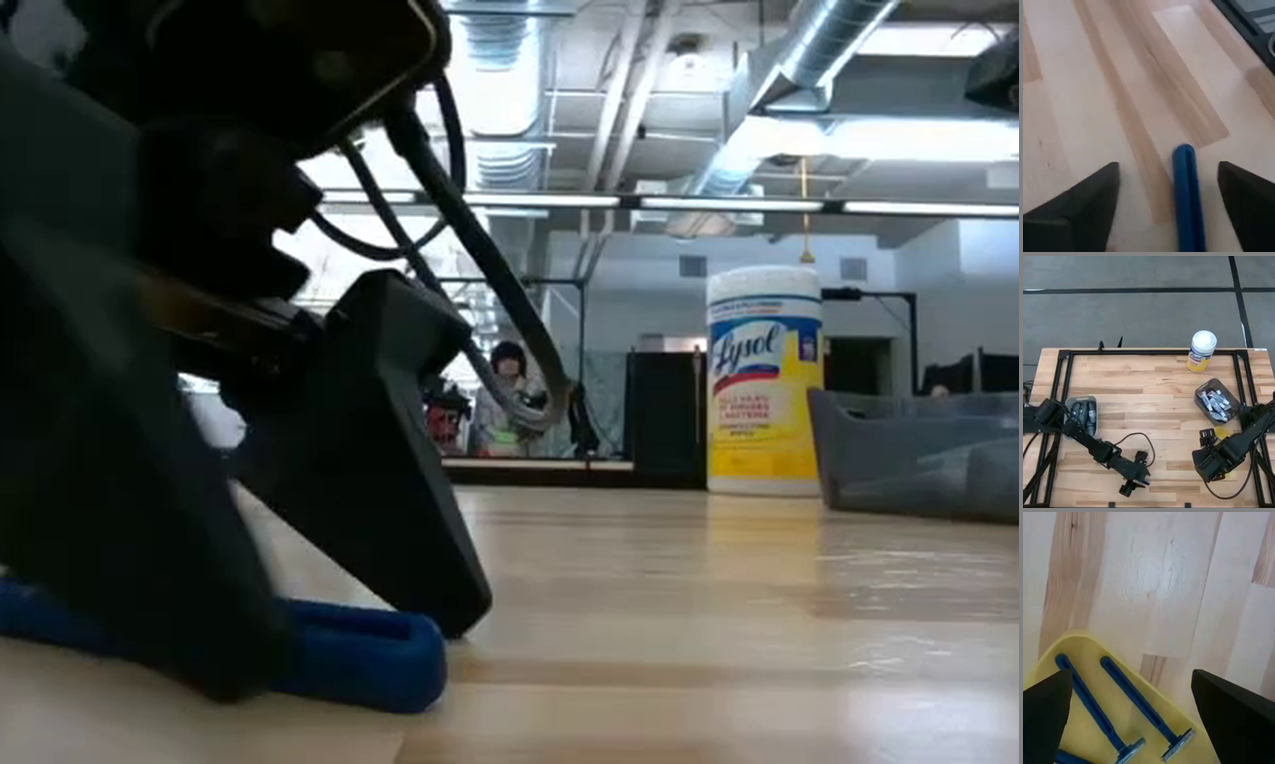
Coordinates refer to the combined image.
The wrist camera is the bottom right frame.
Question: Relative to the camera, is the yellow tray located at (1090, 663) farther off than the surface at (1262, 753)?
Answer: yes

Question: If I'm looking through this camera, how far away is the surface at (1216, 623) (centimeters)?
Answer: 22.2cm

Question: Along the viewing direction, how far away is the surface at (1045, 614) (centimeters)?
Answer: 17.2cm

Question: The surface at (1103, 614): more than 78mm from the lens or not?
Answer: yes

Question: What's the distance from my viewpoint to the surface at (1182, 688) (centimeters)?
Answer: 22.4cm

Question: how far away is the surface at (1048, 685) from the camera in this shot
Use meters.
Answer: 0.079m

